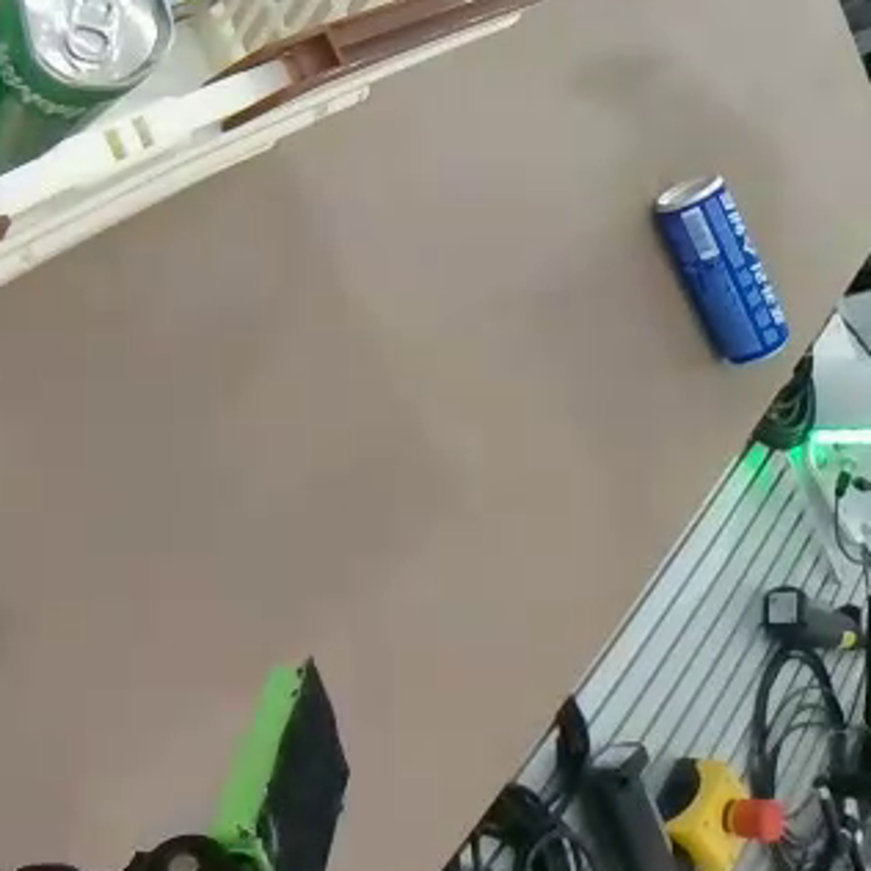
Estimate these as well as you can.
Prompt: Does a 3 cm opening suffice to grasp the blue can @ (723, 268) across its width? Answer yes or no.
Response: no

